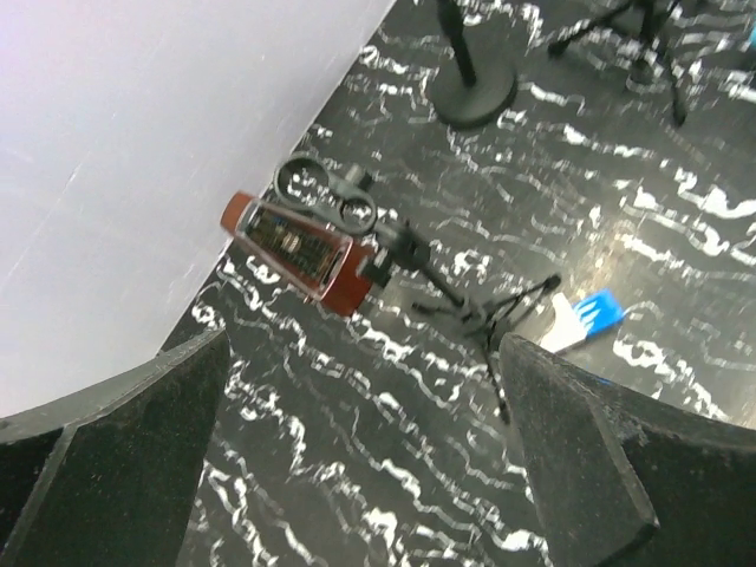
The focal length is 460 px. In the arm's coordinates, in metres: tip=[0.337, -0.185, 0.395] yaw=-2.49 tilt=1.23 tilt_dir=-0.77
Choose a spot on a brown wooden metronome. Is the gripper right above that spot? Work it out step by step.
Brown wooden metronome: pixel (319, 259)
Spot straight below the gripper: (502, 414)
Offset right in the picture ≈ -0.174 m
Offset up in the picture ≈ 0.164 m
Picture right, in the arm's axes = (cos(yaw), sin(yaw)) = (cos(-2.49), sin(-2.49)) = (-0.795, -0.606)
Picture up, in the arm's axes = (-sin(yaw), cos(yaw)) = (0.606, -0.795)
Move = offset right × picture right + offset up × picture up = -0.174 × (-0.795, -0.606) + 0.164 × (0.606, -0.795) = (0.238, -0.025) m
Goal = tip + move = (0.337, -0.185) + (0.238, -0.025) = (0.575, -0.210) m
Length of the move = √(0.238² + (-0.025)²) = 0.239 m
Lined up (within 0.02 m)? 0.239 ≥ 0.02, so no
